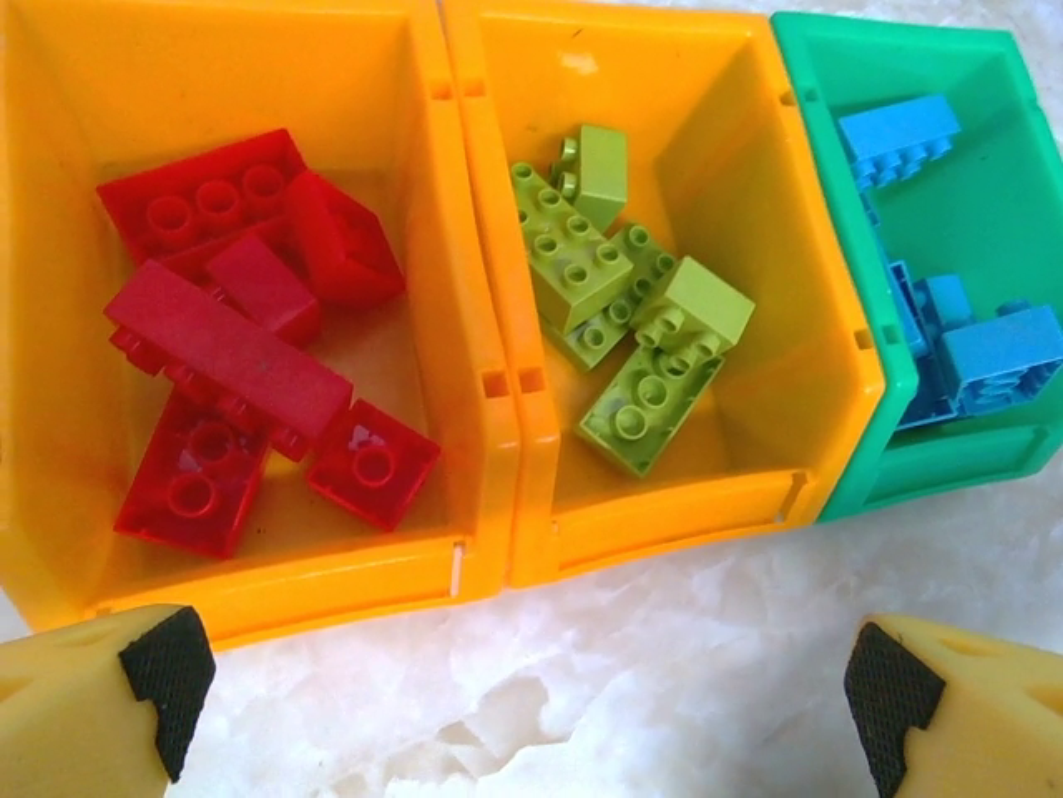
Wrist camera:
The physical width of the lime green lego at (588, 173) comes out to 35 millimetres.
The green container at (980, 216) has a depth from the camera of 286 millimetres.
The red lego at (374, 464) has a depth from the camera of 210 millimetres.
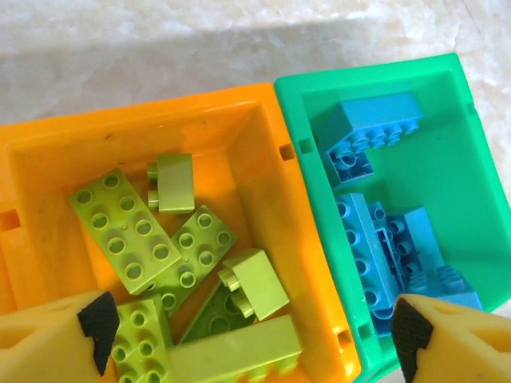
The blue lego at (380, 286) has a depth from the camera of 165 millimetres.
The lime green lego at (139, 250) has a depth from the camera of 165 millimetres.
